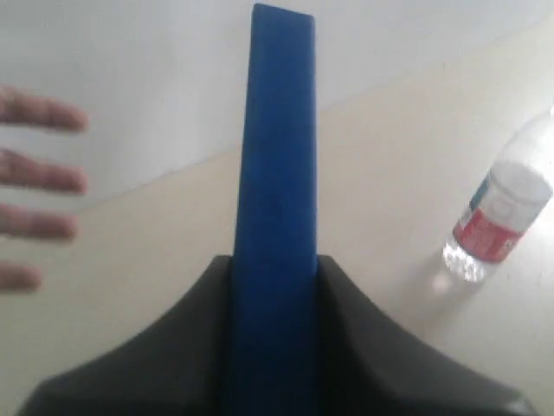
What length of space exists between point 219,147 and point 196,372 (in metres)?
0.51

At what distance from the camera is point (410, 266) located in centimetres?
50.1

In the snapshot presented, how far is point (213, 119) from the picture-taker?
521mm

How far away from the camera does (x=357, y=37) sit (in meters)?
0.64

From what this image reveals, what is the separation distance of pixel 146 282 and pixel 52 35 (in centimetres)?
23.8

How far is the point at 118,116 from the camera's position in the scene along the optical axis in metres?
0.42

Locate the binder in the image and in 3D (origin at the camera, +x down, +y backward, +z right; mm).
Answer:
[277,174], at (-4, -123, 1)

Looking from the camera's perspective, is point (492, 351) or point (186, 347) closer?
point (186, 347)

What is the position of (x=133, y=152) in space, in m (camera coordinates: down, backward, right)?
(-0.040, -0.466, -0.154)

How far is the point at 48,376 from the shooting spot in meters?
0.35

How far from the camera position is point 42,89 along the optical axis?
0.36 metres

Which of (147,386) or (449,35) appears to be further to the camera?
(449,35)

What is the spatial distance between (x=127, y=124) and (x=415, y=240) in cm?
36.4

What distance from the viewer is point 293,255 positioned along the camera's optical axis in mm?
114

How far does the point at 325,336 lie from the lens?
2.96 inches

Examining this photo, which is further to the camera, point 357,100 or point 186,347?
point 357,100

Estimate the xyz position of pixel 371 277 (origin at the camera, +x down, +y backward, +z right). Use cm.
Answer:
(10.0, -47.8, 10.8)

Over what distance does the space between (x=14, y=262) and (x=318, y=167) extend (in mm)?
385
